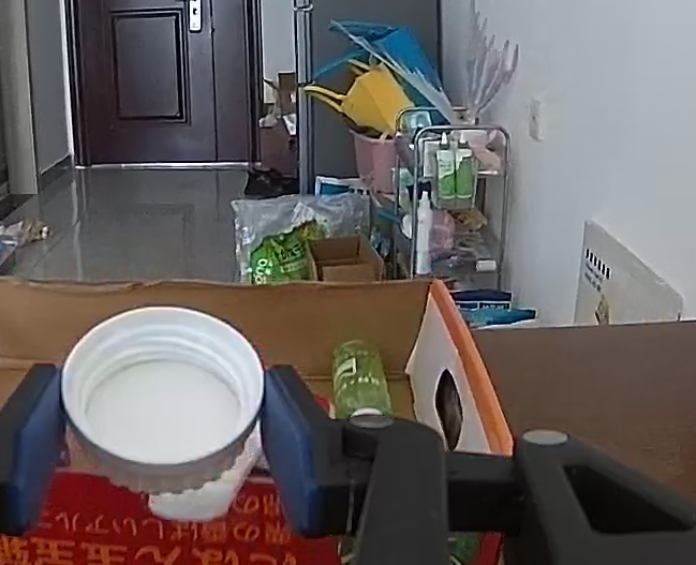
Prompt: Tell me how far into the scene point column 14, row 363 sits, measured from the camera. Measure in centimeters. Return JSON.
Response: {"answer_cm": 51.6}

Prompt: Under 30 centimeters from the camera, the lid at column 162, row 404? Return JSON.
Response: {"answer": true}

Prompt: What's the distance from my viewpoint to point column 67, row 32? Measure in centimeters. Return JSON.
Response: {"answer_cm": 440.1}

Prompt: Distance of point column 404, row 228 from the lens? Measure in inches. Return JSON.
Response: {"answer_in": 88.2}

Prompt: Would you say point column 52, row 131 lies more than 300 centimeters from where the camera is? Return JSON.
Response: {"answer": true}

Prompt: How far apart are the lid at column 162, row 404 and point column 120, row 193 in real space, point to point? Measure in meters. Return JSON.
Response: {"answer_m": 4.159}

